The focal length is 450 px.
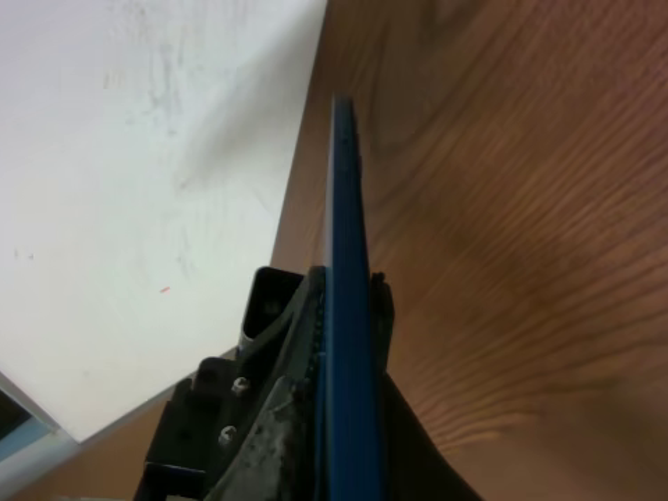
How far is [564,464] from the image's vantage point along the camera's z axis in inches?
15.24

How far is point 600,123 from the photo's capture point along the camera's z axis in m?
0.251

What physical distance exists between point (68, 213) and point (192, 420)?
0.271 metres

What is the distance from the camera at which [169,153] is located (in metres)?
0.384

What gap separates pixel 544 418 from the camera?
1.250 ft

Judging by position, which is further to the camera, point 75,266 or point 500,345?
point 75,266

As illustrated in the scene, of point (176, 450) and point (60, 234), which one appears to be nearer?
point (176, 450)

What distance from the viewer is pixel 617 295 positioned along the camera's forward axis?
0.287m

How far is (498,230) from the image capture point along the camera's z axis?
33.5 cm

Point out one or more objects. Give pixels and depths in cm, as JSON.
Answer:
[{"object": "white wall", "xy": [89, 166], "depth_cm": 34.5}]

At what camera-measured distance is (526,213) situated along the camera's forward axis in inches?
12.23

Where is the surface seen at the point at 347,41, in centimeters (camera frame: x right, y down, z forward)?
(1.1, -17.1, 36.8)

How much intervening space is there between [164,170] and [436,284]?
0.264m

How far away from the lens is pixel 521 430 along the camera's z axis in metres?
0.410

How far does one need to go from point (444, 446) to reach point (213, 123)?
1.412ft

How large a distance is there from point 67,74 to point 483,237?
30.9 cm

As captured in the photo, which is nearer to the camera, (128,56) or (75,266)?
(128,56)

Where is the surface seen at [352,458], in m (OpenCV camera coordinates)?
(0.003, 0.029, 0.063)
